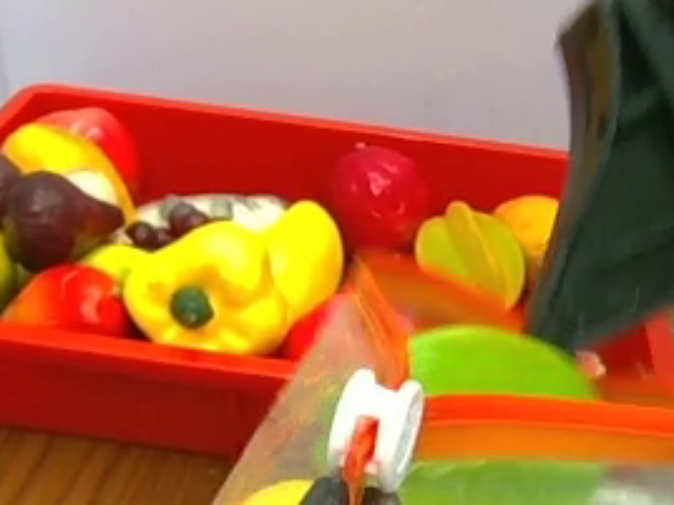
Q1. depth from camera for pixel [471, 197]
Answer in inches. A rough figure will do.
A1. 27 in

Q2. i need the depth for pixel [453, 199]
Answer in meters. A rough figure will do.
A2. 0.70 m

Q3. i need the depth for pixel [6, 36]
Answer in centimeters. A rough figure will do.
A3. 80 cm

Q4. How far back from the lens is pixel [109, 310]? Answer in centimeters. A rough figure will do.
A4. 49 cm

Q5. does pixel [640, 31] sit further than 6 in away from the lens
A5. Yes

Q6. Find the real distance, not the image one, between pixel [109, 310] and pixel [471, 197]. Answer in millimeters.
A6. 299 mm

